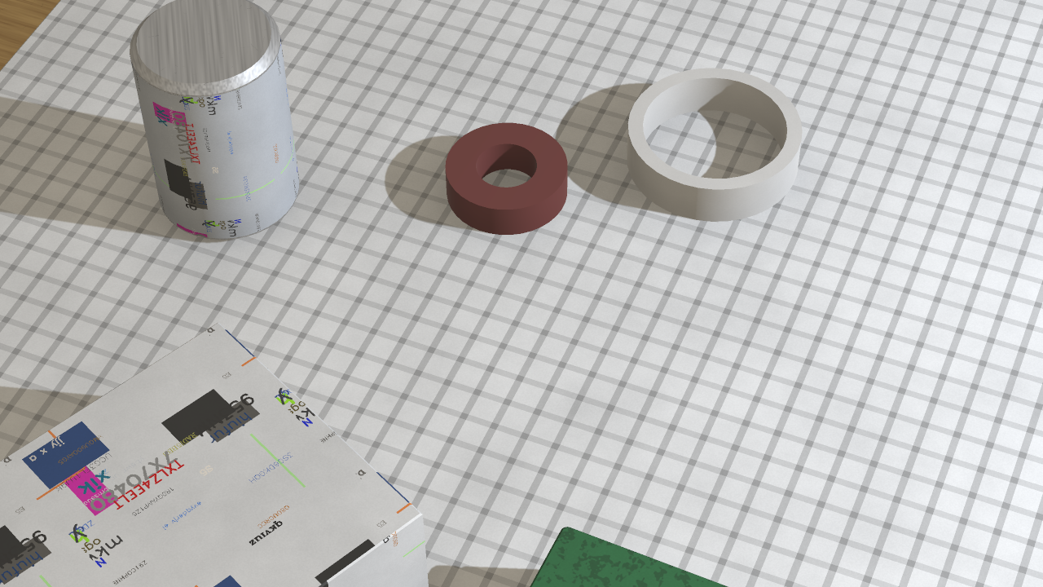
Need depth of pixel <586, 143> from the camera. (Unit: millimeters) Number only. 1135
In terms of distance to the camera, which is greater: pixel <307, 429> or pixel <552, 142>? pixel <552, 142>
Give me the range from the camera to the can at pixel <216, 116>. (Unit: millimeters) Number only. 1020
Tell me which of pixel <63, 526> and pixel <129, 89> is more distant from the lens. pixel <129, 89>
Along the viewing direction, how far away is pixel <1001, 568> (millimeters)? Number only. 951
